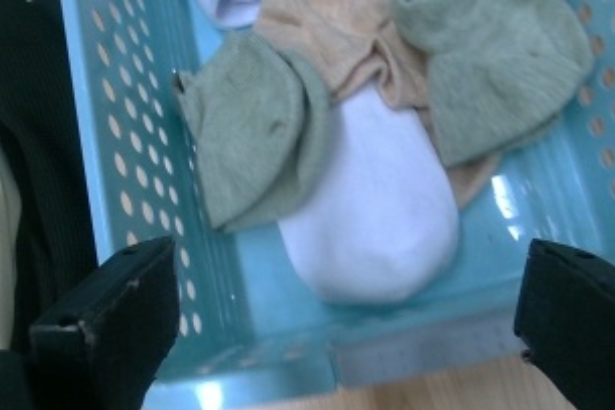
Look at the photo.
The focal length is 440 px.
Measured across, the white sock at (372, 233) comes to 65 mm.
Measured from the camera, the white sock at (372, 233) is 193 mm away.
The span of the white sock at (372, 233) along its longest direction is 93 mm.
